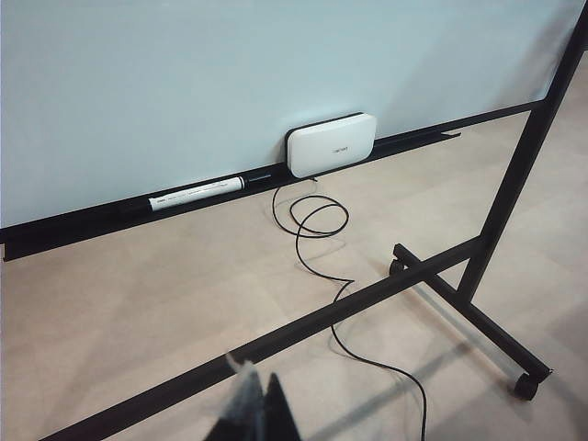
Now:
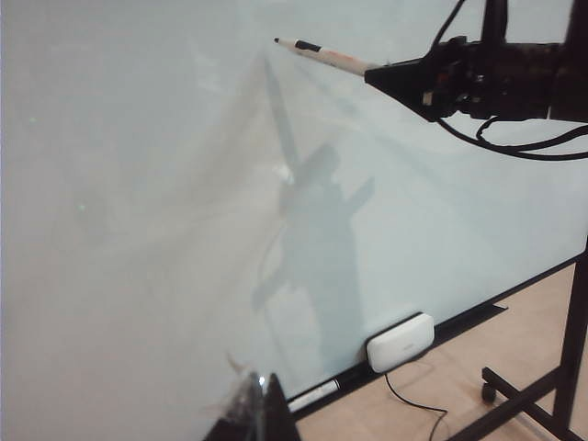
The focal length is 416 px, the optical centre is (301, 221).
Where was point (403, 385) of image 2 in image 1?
[312, 257]
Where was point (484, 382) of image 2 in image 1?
[394, 259]
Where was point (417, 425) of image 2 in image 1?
[322, 293]
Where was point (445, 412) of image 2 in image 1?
[349, 282]
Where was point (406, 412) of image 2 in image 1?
[312, 279]
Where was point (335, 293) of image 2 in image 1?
[255, 37]
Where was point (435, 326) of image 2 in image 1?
[375, 139]
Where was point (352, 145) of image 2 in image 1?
out of view
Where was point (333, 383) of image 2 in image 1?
[237, 181]
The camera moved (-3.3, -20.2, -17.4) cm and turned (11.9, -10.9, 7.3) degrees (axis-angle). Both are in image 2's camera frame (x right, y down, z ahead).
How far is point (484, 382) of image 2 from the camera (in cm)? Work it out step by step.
In image 1: (394, 259)
Lens distortion: small
Without the rotation = (394, 259) rotated by (-11.9, 10.9, -7.3) degrees = (498, 336)
Shift in y = 336 - 382 = -46 px
Pixels from centre = 336 - 221 = 115 px
Depth = (focal length · move down - pixels from centre · move ahead) / shift = (416 · (-20.2) - 115 · (-17.4)) / (-46) = (-8403.2 - (-2001)) / (-46) = -6402.2 / (-46) = 139.2 cm
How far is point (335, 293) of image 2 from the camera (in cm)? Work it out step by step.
In image 1: (255, 37)
Lens distortion: small
Without the rotation = (255, 37) rotated by (-11.9, 10.9, -7.3) degrees = (319, 136)
Shift in y = 136 - 293 = -157 px
Pixels from centre = 136 - 221 = -85 px
Depth = (focal length · move down - pixels from centre · move ahead) / shift = (416 · (-20.2) - (-85) · (-17.4)) / (-157) = (-8403.2 - 1479) / (-157) = -9882.2 / (-157) = 62.9 cm
